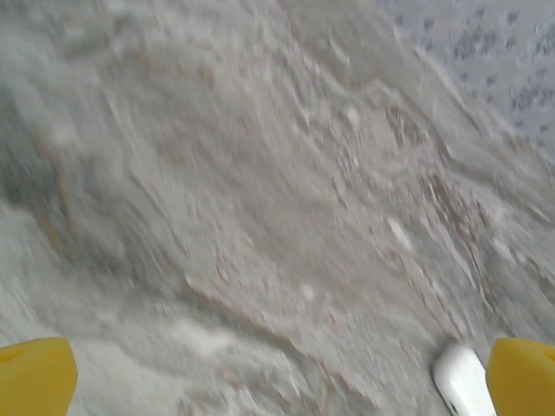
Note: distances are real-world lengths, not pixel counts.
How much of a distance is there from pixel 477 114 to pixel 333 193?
286 mm

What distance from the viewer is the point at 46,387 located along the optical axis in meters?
0.083

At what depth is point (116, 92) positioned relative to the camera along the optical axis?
24.8 centimetres

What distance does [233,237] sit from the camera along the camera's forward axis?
0.854 ft

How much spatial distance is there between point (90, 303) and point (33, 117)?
104 millimetres

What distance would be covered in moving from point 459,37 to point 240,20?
315 millimetres

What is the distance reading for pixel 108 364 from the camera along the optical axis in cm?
19.8

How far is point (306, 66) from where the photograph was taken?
0.355m

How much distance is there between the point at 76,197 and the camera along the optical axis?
215 mm

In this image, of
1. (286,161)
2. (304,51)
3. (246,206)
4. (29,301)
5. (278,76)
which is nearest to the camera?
(29,301)

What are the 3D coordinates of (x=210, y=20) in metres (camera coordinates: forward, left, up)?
(0.311, 0.051, 0.143)

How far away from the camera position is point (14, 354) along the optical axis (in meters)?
0.079

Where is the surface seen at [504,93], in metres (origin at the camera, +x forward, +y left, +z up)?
(0.555, -0.303, 0.153)

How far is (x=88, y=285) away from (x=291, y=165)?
163 millimetres

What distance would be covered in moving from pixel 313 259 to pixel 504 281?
0.780 ft

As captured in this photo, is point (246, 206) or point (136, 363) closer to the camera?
point (136, 363)

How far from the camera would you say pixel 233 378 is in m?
0.230

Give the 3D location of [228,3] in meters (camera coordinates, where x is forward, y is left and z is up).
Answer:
(0.328, 0.039, 0.164)

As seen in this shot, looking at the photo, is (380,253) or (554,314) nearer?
(380,253)

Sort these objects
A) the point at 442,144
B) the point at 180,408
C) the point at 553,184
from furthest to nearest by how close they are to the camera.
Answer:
the point at 553,184 → the point at 442,144 → the point at 180,408

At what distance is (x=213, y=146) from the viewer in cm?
27.4

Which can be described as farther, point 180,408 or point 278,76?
point 278,76

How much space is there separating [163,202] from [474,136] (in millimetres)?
385
